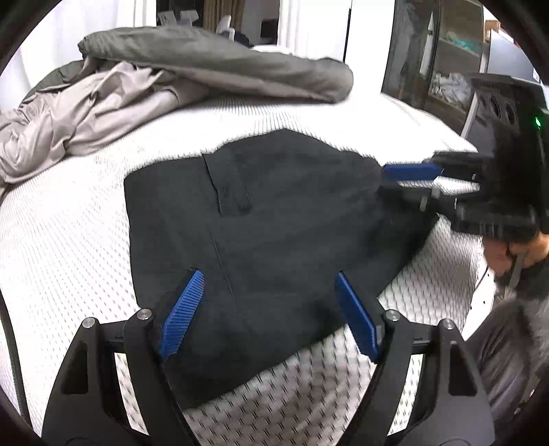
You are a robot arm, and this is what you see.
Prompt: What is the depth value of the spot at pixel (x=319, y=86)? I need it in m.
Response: It's roughly 0.596 m from the lens.

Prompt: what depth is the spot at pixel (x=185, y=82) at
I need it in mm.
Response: I'd say 513 mm.

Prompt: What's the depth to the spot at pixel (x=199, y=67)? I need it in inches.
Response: It's 17.9 in away.

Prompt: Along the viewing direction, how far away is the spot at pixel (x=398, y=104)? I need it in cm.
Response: It's about 79.4 cm away.

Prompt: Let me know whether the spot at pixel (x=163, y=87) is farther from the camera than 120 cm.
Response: No.

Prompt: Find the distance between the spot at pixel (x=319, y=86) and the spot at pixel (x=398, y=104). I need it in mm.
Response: Best guess: 531 mm.

